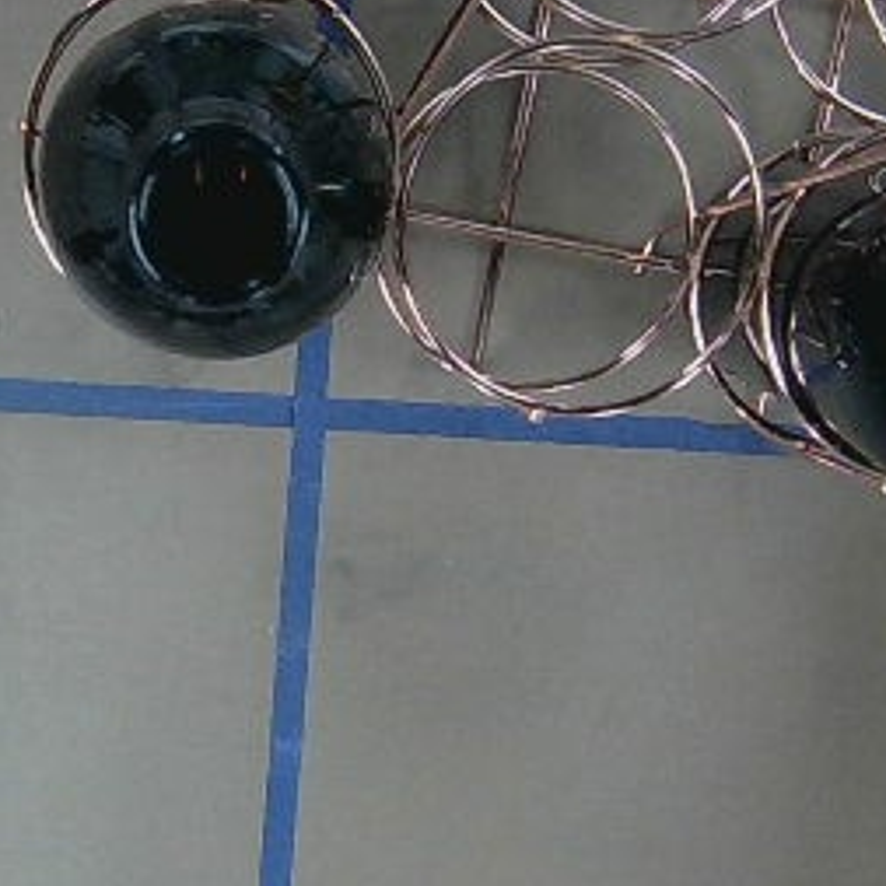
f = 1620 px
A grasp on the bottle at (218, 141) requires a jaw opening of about 6.8 cm.
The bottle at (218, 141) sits 21.9 cm from the camera.
